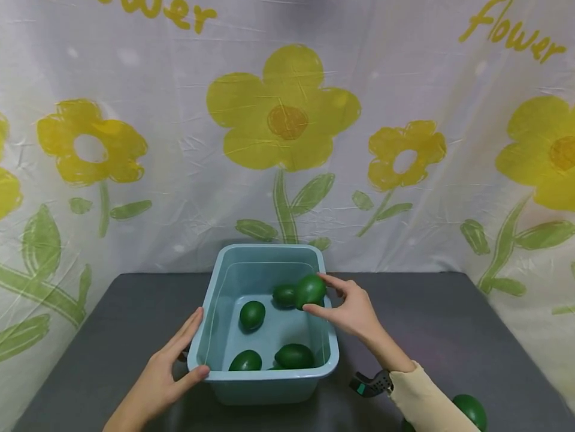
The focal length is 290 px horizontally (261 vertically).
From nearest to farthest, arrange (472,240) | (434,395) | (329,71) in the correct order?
(434,395) < (329,71) < (472,240)

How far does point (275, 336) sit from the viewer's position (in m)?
0.65

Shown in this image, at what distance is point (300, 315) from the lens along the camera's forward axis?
694 mm

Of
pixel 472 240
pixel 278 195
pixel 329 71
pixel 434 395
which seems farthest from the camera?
pixel 472 240

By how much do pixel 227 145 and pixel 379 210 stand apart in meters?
0.39

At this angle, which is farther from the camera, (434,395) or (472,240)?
(472,240)

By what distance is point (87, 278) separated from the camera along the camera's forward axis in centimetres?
65.4

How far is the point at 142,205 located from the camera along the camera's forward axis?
0.67 metres

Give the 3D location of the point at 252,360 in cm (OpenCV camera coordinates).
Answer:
(-6.7, 30.7, 55.8)

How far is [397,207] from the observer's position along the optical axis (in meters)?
0.70

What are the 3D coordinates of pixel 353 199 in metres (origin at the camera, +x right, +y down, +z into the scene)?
(0.156, -0.043, 0.672)

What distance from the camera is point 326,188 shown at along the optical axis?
658 mm

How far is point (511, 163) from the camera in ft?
2.02

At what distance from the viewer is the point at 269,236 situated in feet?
2.47

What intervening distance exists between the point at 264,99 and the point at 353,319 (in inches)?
17.23

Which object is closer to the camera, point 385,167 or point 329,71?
point 329,71

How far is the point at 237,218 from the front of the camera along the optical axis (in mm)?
688

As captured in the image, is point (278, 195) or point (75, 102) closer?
point (75, 102)

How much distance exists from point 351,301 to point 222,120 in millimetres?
414

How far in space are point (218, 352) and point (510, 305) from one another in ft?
2.29

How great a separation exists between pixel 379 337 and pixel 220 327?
37.5 cm

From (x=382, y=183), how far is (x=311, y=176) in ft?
0.53

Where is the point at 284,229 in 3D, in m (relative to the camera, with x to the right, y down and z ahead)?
(-0.007, 0.037, 0.739)
